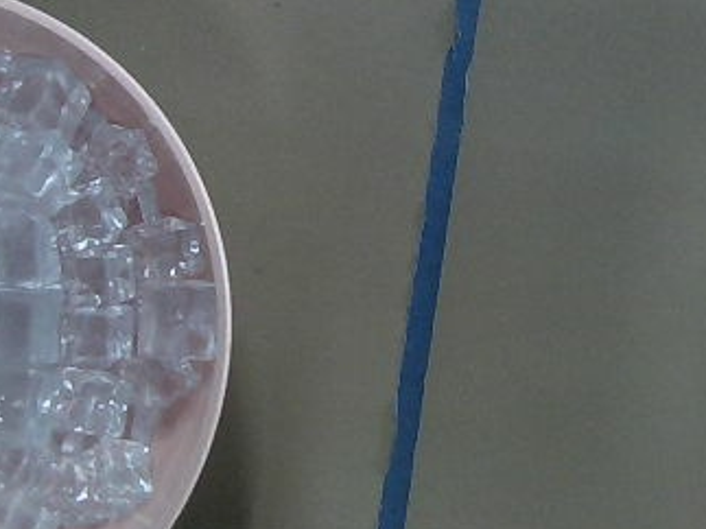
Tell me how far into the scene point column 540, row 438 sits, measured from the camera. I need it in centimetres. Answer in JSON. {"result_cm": 37.9}
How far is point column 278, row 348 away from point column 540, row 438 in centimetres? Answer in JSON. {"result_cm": 10.4}
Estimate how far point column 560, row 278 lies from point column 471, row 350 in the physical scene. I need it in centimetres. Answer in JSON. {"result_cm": 4.3}
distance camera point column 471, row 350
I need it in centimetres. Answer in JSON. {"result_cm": 38.0}
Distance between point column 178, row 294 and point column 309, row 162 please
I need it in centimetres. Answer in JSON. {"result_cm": 7.8}
